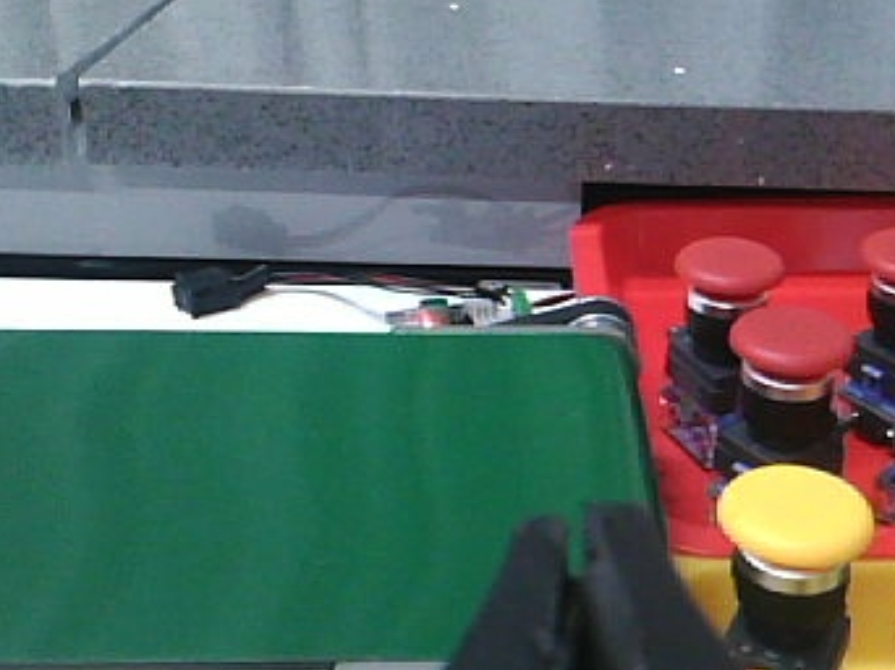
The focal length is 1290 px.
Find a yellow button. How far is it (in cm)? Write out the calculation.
Location: (794, 514)
Opposite edges: (718, 516), (872, 516)
Span in the image = 872 - 718 = 154 px
Actual span ~ 3.7 cm
Depth = focal length * actual span / span in the image = 1290 * 3.7 / 154 = 31.0 cm
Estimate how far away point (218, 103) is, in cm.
55.2
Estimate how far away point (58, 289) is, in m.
0.585
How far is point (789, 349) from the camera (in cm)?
39.0
